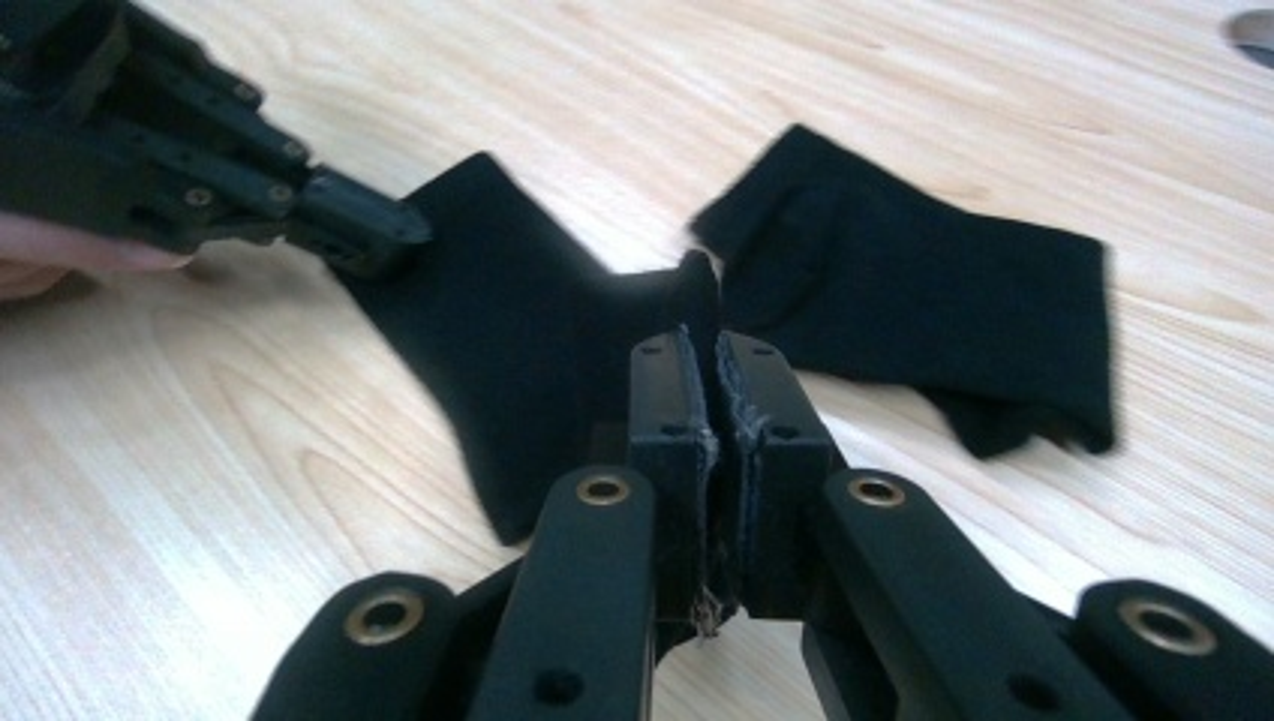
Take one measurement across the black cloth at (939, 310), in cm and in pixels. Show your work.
Physical size ≈ 13.3 cm
Opposite edges: (698, 217), (1107, 376)
Size in the image = √((1107 - 698)² + (376 - 217)²) = 439 px
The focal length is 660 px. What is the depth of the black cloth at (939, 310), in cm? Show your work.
Depth = focal length · physical size / size in the image = 660 · 13.3 / 439 = 20.0 cm
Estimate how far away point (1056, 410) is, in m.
0.175
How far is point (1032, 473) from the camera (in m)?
0.185
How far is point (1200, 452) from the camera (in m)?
0.187
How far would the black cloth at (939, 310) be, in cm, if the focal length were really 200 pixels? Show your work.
Depth = focal length · physical size / size in the image = 200 · 13.3 / 439 = 6.1 cm
